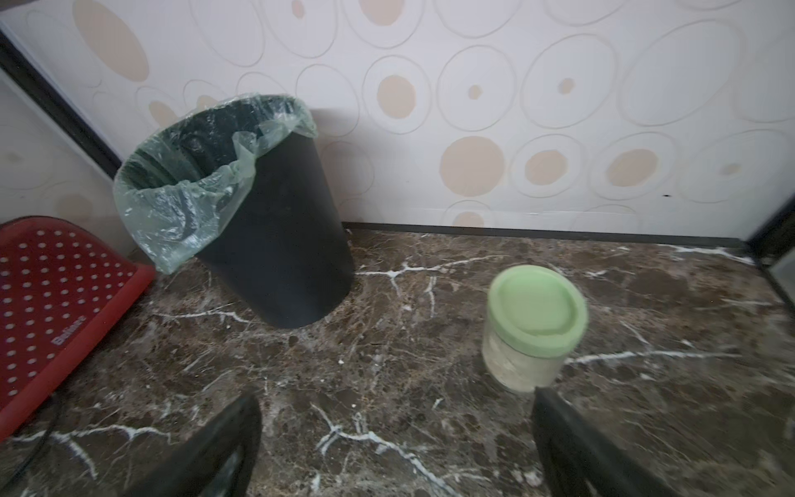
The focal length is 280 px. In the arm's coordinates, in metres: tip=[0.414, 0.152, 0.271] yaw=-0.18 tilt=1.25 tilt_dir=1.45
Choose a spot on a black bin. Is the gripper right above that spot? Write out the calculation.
Black bin: at (280, 257)
Where the gripper would land: (440, 495)
Error right in the image ≈ -0.162 m
Error up in the image ≈ 0.193 m
Image right, in the arm's axes = (cos(yaw), sin(yaw)) = (cos(-0.18), sin(-0.18)) = (0.984, -0.179)
Image up, in the arm's axes = (-sin(yaw), cos(yaw)) = (0.179, 0.984)
Move = error right × image right + error up × image up = -0.162 × (0.984, -0.179) + 0.193 × (0.179, 0.984) = (-0.125, 0.219) m
Goal = tip + move = (0.414, 0.152) + (-0.125, 0.219) = (0.289, 0.371) m
Distance to move = √((-0.125)² + 0.219²) = 0.252 m
Lined up (within 0.02 m)? 0.252 ≥ 0.02, so no
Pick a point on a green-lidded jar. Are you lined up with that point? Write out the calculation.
Green-lidded jar: at (535, 328)
Where the gripper would land: (440, 495)
Error right in the image ≈ 0.096 m
Error up in the image ≈ 0.090 m
Image right, in the arm's axes = (cos(yaw), sin(yaw)) = (cos(-0.18), sin(-0.18)) = (0.984, -0.179)
Image up, in the arm's axes = (-sin(yaw), cos(yaw)) = (0.179, 0.984)
Move = error right × image right + error up × image up = 0.096 × (0.984, -0.179) + 0.090 × (0.179, 0.984) = (0.111, 0.071) m
Goal = tip + move = (0.414, 0.152) + (0.111, 0.071) = (0.525, 0.223) m
Distance to move = √(0.111² + 0.071²) = 0.132 m
Lined up (within 0.02 m)? 0.132 ≥ 0.02, so no
